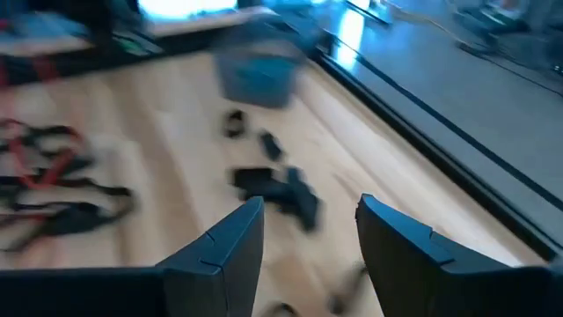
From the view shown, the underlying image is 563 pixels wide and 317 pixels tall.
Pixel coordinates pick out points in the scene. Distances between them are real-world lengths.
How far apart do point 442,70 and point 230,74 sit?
2.410m

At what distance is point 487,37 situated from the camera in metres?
2.667

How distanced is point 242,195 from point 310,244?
0.102 m

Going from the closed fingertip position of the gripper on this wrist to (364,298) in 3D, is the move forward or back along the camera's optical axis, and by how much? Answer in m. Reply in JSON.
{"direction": "forward", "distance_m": 0.167}

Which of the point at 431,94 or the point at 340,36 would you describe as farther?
the point at 340,36

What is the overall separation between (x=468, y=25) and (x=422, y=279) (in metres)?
3.599

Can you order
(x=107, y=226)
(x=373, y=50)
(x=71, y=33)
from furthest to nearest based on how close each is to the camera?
(x=373, y=50), (x=71, y=33), (x=107, y=226)

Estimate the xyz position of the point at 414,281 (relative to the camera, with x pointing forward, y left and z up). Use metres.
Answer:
(0.066, -0.030, -0.028)

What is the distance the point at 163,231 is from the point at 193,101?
24.0 cm

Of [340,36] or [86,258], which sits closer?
[86,258]

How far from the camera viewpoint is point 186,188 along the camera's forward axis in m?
0.356

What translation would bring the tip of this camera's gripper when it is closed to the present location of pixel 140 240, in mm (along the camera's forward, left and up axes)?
(196, 168, -70)

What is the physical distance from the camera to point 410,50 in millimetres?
2564

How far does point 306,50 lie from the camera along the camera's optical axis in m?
0.579

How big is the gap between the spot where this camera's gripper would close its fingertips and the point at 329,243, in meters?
0.222

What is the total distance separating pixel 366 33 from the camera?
2795 millimetres

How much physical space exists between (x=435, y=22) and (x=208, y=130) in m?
3.301

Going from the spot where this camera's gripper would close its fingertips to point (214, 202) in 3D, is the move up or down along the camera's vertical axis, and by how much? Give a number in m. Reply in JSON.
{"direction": "down", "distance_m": 0.034}

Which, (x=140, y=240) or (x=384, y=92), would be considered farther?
(x=384, y=92)

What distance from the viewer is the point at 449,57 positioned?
249.2cm

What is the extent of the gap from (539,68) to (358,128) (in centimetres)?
292.5

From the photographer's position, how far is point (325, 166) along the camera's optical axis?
0.392 m

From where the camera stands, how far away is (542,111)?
198.8 centimetres

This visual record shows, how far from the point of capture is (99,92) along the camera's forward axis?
48.4 centimetres

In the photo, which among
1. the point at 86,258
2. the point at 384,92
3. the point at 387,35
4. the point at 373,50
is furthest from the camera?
the point at 387,35

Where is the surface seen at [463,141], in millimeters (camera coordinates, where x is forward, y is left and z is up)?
(1744, -1083, 106)

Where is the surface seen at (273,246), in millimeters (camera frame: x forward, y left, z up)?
(310, 15, -95)
